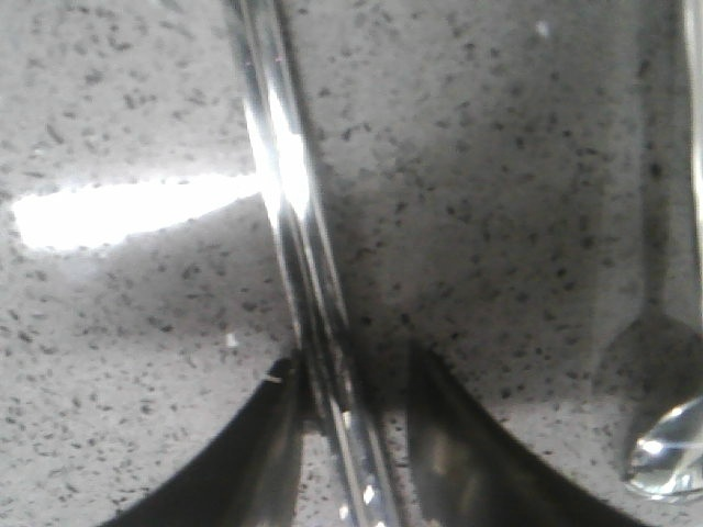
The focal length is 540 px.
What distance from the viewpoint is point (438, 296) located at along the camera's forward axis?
4.69 inches

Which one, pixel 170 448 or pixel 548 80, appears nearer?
pixel 548 80

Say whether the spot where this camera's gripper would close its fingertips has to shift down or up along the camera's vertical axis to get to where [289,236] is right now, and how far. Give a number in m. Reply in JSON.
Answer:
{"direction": "up", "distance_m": 0.035}

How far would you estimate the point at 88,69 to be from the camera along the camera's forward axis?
0.100 metres

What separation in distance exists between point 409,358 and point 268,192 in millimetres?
50

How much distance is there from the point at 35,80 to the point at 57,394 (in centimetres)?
6.9

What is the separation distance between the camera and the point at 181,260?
0.114m

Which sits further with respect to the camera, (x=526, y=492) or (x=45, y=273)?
(x=45, y=273)

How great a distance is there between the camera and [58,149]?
0.105 meters

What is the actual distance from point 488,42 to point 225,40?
4.8 cm

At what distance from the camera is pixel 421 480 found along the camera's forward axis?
104 millimetres

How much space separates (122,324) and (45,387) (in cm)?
2.5

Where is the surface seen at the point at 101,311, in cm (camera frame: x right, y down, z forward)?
(-5.3, 1.3, 11.7)

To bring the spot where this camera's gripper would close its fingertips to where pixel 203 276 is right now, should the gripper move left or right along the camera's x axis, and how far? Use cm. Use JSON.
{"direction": "left", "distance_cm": 3.4}

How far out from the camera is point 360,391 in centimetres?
12.4

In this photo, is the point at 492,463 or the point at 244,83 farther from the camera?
the point at 244,83

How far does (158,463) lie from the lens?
13.2 centimetres

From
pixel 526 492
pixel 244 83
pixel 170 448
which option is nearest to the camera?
pixel 526 492

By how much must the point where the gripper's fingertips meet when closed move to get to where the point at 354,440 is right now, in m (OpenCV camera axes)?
(-0.002, 0.013, 0.013)

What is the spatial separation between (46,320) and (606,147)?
0.401 feet

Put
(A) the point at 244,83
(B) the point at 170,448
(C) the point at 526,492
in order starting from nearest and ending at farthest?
1. (C) the point at 526,492
2. (A) the point at 244,83
3. (B) the point at 170,448

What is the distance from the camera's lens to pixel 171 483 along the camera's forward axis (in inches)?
2.82

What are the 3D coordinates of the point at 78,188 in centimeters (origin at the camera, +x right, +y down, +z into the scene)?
(-5.3, -1.2, 10.8)

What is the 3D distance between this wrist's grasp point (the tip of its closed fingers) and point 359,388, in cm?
0.7

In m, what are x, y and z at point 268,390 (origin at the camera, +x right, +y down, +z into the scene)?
(-0.014, 0.025, 0.097)

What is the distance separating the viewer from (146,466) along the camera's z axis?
13.2 centimetres
